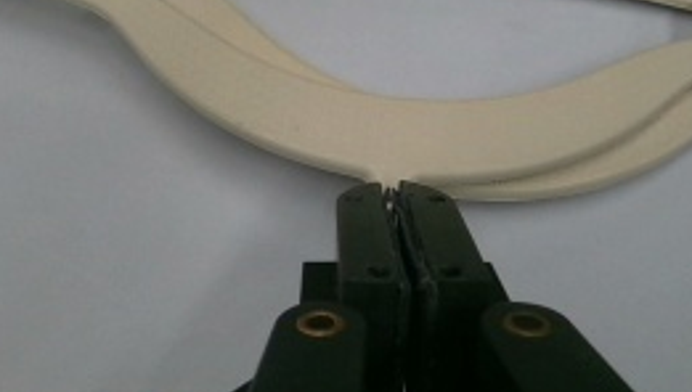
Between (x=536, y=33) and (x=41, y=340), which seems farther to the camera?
(x=536, y=33)

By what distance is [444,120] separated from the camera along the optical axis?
107 mm

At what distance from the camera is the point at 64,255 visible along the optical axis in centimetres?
11.9

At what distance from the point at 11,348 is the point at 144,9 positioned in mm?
73

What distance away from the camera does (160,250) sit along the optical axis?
120mm

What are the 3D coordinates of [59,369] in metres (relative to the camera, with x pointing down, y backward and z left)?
(0.034, -0.110, 0.056)

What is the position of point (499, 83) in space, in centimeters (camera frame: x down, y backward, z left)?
(-2.6, -13.6, -3.6)

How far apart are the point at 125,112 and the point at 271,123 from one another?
0.151 ft

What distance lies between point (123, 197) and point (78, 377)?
3.8 cm

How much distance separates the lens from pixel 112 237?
12.1 centimetres

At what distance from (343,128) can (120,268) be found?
0.181 ft

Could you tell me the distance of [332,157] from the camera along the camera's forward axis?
10.4cm

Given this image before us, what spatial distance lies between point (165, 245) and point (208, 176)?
0.018 metres

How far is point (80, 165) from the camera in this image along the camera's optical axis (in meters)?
0.127

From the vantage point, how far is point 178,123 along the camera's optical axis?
0.131 m

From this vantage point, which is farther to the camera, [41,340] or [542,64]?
[542,64]

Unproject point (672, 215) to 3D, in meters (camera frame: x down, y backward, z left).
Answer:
(0.004, -0.124, -0.070)

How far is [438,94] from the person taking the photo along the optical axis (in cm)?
13.5

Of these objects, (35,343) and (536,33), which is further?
(536,33)

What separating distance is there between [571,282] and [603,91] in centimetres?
3.9

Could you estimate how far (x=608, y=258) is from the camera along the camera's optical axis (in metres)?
0.121
